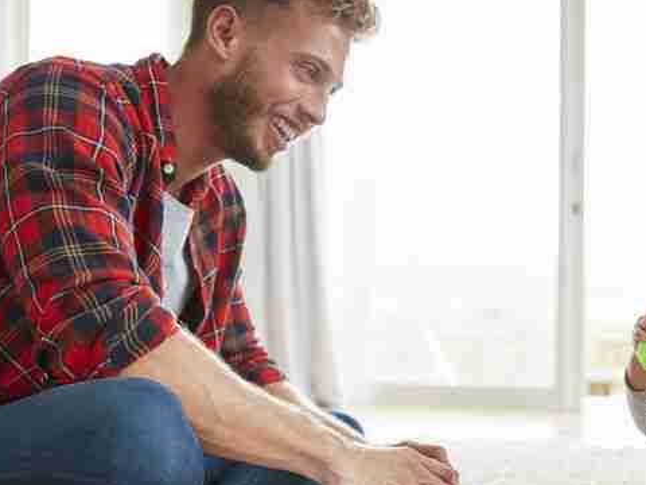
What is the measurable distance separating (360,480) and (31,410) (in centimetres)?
32

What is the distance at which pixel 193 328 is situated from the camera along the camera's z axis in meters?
1.34

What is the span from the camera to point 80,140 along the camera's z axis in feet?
3.24

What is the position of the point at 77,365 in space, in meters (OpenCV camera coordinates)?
(-0.22, 0.11, 0.89)

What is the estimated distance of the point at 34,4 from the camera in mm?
3540

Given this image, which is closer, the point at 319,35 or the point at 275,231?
the point at 319,35

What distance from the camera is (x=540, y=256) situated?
4.08 metres

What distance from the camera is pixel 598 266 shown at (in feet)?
13.8

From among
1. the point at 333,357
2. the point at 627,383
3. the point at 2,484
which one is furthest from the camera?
the point at 333,357

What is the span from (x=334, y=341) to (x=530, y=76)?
1.39 m

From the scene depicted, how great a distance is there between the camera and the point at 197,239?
134cm

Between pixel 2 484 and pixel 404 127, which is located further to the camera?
pixel 404 127

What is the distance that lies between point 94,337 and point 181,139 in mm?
425

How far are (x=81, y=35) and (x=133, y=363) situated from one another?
3.11 metres

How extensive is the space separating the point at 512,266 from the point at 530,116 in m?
0.64

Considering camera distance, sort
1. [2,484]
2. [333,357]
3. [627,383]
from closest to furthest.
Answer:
[2,484] → [627,383] → [333,357]

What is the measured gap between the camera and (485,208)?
4.19 m

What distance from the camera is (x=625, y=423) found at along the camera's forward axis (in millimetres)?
3303

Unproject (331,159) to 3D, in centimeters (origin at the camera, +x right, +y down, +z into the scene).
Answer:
(4, -36, 429)

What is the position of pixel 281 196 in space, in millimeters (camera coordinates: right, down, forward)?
(-169, -192, 4104)

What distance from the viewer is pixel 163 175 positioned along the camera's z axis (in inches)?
45.3

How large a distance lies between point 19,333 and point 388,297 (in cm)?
339

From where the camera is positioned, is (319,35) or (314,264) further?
(314,264)
